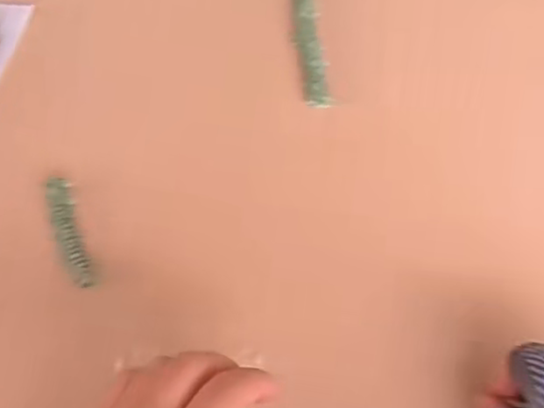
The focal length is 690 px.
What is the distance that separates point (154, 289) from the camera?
43.5 cm

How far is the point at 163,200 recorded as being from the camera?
0.471 meters

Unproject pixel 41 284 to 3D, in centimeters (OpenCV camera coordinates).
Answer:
(-14.6, 5.1, 42.5)

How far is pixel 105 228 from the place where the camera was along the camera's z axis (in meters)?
0.455

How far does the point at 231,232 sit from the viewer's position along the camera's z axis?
46.3cm

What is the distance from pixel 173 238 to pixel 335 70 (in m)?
0.191

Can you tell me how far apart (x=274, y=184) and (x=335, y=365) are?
133 mm

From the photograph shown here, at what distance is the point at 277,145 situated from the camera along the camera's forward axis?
1.645ft

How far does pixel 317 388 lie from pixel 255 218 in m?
0.121

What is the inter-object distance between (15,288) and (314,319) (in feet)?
0.617

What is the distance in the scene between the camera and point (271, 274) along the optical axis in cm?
44.9

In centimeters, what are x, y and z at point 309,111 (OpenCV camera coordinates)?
(2.6, -6.8, 51.6)

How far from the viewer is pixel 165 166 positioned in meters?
0.486

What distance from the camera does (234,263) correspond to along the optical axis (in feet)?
1.478

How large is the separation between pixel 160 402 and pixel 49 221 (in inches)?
7.43

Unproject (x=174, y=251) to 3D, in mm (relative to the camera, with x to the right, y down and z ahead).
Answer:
(-65, 32, 451)

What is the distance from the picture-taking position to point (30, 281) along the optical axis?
1.389 ft
